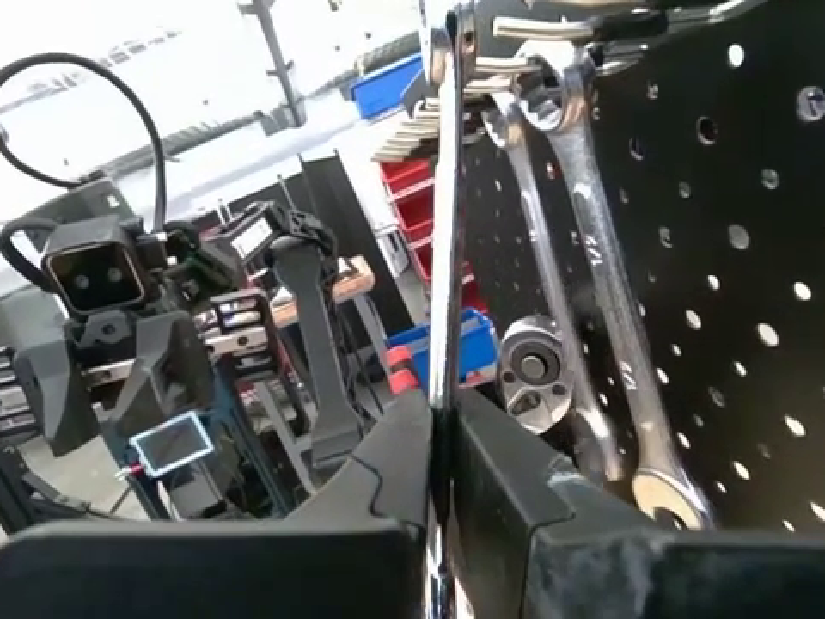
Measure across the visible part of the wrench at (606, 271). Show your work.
Real span ≈ 12.0 cm
Opposite edges: (546, 41), (670, 515)
Apparent span = √((670 - 546)² + (515 - 41)²) = 490 px
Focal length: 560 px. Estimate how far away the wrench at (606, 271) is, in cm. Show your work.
Distance from the camera = focal length · real span / apparent span = 560 · 12.0 / 490 = 13.7 cm
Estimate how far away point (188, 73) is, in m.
3.56
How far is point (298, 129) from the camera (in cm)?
404.6
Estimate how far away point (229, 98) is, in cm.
380.2
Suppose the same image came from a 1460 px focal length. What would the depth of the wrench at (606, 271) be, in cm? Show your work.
Distance from the camera = focal length · real span / apparent span = 1460 · 12.0 / 490 = 35.8 cm
